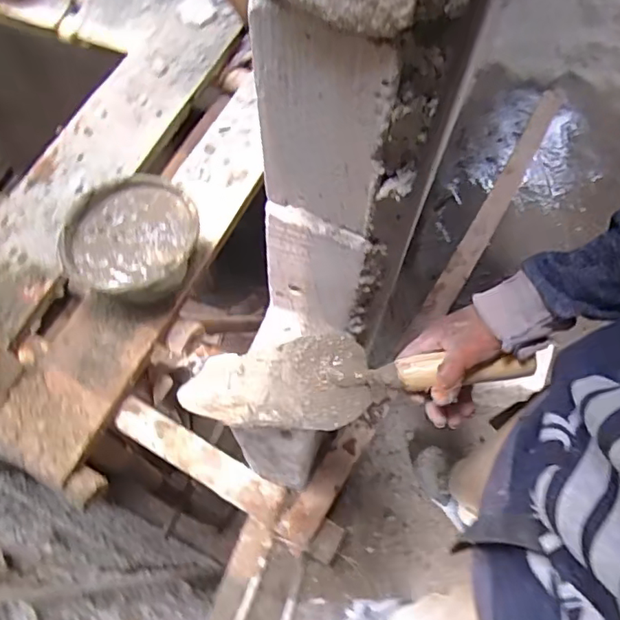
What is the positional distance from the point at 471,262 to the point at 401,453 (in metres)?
0.469

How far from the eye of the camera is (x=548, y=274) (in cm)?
44.8

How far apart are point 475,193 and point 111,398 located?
1063 mm

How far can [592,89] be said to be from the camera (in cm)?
170.3

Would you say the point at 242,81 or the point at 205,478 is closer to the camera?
the point at 205,478

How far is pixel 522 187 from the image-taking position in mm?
1466

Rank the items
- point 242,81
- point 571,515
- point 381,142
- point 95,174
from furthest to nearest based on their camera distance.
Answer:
point 242,81
point 95,174
point 381,142
point 571,515

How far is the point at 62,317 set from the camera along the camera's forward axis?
4.088 feet

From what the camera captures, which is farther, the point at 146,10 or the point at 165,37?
the point at 146,10

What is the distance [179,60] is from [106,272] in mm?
711

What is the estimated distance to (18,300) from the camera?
1.147 meters

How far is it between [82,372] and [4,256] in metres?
0.306

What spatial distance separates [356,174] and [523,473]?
0.300 metres

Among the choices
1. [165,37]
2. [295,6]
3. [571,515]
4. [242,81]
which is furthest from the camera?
[242,81]

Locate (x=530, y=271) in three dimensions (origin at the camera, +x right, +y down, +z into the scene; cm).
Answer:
(18.2, -3.1, 45.4)

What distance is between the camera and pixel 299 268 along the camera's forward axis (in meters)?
0.560

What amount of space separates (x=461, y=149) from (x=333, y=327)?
1.124 meters

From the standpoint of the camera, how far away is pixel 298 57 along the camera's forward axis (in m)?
0.339

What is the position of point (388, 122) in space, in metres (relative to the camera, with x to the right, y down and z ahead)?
(0.050, -0.120, 0.353)

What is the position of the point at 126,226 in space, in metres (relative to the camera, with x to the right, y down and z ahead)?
(-0.351, -0.159, 1.053)

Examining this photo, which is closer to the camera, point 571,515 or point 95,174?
point 571,515

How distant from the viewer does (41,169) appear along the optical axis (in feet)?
4.094

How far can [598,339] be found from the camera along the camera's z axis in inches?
16.16
